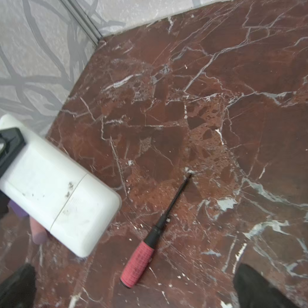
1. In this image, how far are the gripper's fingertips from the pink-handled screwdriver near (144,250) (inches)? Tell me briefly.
The Euclidean distance from the gripper fingertips to the pink-handled screwdriver near (144,250) is 6.9 inches.
